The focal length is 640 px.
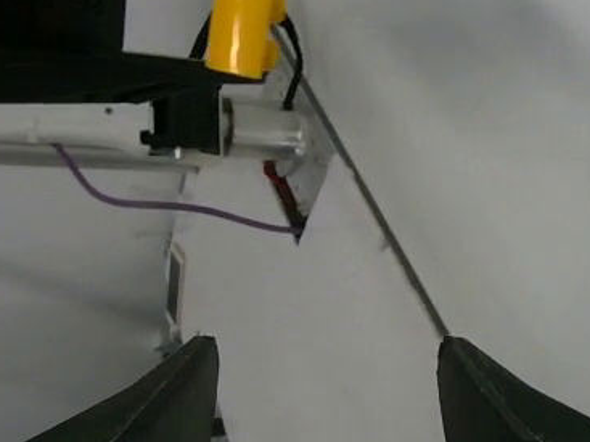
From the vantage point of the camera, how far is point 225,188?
3.024 ft

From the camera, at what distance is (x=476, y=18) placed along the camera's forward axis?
17.40 inches

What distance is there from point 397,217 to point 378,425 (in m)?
0.183

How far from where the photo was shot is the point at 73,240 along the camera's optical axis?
1.145 metres

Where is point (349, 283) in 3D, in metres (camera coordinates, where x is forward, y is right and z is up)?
(0.592, 0.052, -0.059)

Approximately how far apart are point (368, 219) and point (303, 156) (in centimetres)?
14.9

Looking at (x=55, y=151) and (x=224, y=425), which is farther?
(x=224, y=425)

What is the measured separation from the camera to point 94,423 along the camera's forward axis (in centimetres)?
9.4

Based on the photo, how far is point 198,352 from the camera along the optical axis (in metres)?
0.133

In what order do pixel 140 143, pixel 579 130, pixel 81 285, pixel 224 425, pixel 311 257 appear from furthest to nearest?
1. pixel 81 285
2. pixel 224 425
3. pixel 311 257
4. pixel 140 143
5. pixel 579 130

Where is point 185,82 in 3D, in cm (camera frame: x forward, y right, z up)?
(26.3, -4.4, 5.5)

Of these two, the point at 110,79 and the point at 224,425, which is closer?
the point at 110,79

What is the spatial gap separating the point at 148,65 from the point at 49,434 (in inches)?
7.48

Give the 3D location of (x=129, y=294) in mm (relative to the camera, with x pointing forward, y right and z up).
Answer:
(1278, -328, -149)

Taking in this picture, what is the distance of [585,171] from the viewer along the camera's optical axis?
0.354 meters

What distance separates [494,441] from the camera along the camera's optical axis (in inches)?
3.76

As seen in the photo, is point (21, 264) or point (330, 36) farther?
point (21, 264)

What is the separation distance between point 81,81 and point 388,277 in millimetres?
342

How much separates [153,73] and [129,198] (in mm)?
884

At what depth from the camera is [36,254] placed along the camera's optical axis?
1.140 meters

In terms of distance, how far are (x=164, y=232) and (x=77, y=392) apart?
499mm

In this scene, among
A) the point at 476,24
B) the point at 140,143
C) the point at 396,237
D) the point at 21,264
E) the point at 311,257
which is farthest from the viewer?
the point at 21,264

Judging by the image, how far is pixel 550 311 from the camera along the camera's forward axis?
37.5 cm
